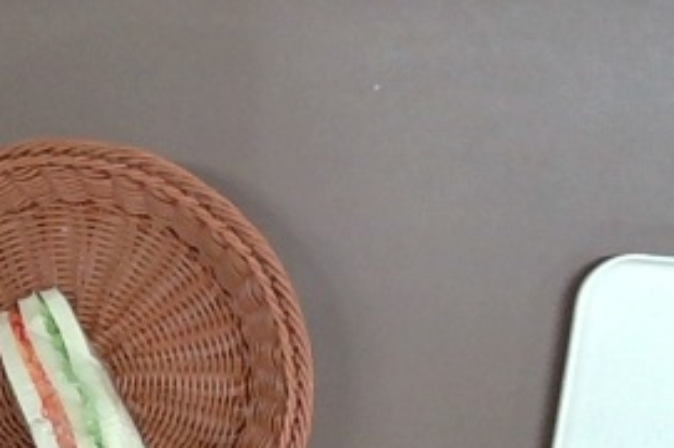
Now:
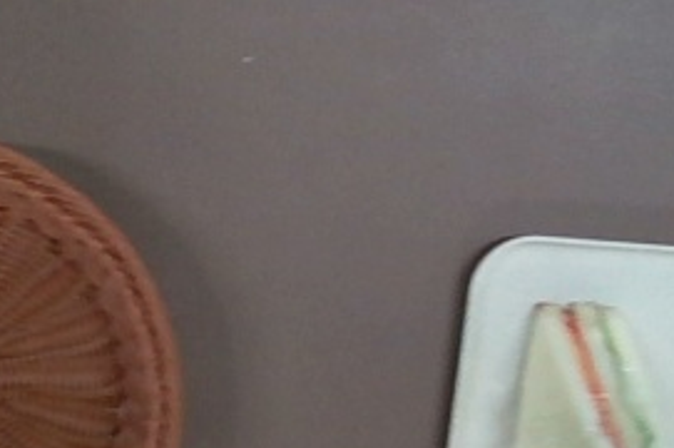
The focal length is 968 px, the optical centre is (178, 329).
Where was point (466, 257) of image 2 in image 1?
[572, 273]
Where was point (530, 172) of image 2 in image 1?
[632, 196]
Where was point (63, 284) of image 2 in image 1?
[199, 289]
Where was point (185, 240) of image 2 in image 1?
[311, 251]
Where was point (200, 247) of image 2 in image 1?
[325, 258]
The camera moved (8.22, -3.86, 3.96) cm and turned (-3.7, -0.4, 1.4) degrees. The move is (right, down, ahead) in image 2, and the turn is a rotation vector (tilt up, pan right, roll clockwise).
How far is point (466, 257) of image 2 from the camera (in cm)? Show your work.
Same point in image 1: (572, 273)
Lens distortion: small
Without the rotation = (572, 273) rotated by (3.7, 0.4, -1.4) degrees = (580, 200)
Disparity in x = 580 - 466 = 114 px
Pixels from centre = 580 - 178 = 402 px
Depth = (focal length * move right - pixels from centre * move ahead) / disparity = (968 * 8.22 - 402 * 3.96) / 114 = (7956.96 - 1591.92) / 114 = 6365.04 / 114 = 55.8 cm
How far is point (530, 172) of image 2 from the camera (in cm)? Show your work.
Same point in image 1: (632, 196)
Lens distortion: small
Without the rotation = (632, 196) rotated by (3.7, 0.4, -1.4) degrees = (641, 120)
Disparity in x = 641 - 530 = 111 px
Pixels from centre = 641 - 178 = 463 px
Depth = (focal length * move right - pixels from centre * move ahead) / disparity = (968 * 8.22 - 463 * 3.96) / 111 = (7956.96 - 1833.48) / 111 = 6123.48 / 111 = 55.2 cm
